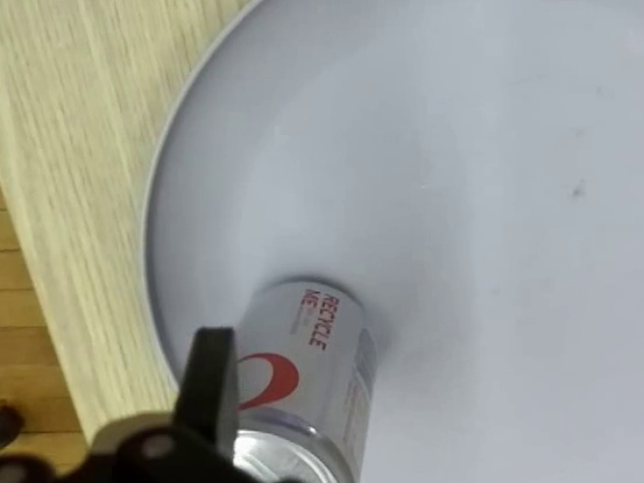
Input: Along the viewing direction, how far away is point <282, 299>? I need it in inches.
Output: 12.8 in.
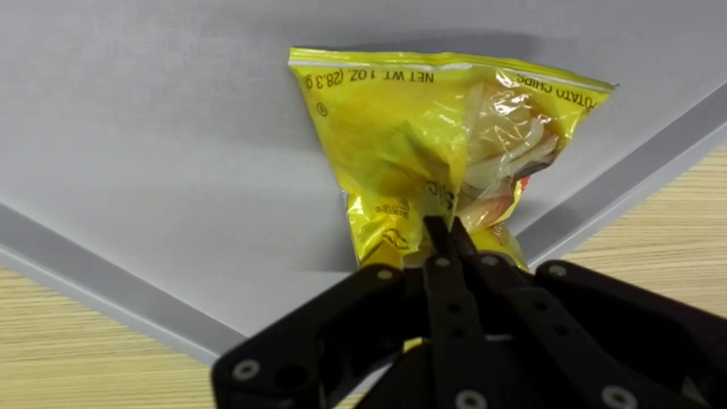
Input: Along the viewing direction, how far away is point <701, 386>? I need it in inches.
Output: 3.5 in.
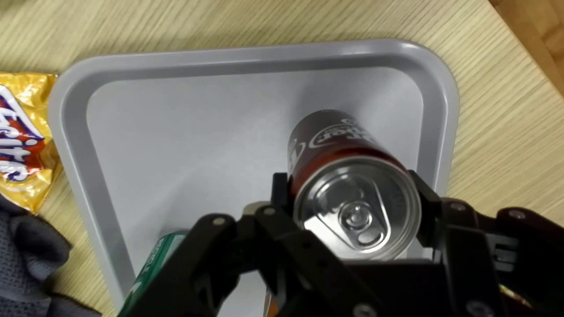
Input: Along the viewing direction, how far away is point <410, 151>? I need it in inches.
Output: 10.5 in.
